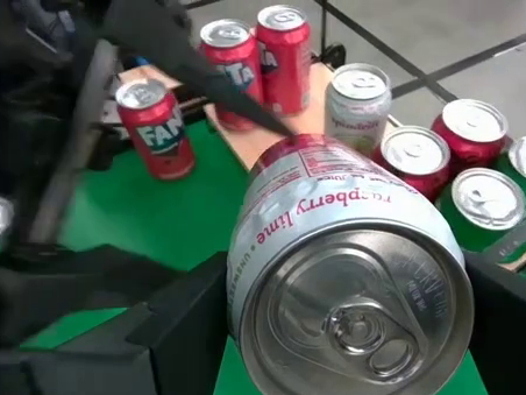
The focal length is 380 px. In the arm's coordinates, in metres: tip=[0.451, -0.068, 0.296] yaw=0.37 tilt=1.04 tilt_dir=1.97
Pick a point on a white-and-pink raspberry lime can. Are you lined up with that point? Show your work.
White-and-pink raspberry lime can: at (341, 274)
Where the gripper would land if lowered vertically: (350, 270)
Gap right in the picture ~ -0.003 m
Gap up in the picture ~ -0.014 m
Picture right, in the arm's axes = (cos(yaw), sin(yaw)) = (cos(0.37), sin(0.37)) = (0.932, 0.362)
Picture up, in the arm's axes = (-sin(yaw), cos(yaw)) = (-0.362, 0.932)
Move = gap right * picture right + gap up * picture up = -0.003 * (0.932, 0.362) + (-0.014) * (-0.362, 0.932) = (0.002, -0.014) m
New position = tip + move = (0.451, -0.068) + (0.002, -0.014) = (0.453, -0.082) m
Length of the move = sqrt(0.002**2 + (-0.014)**2) = 0.014 m
Lined up (within 0.02 m)? 0.014 < 0.02, so yes
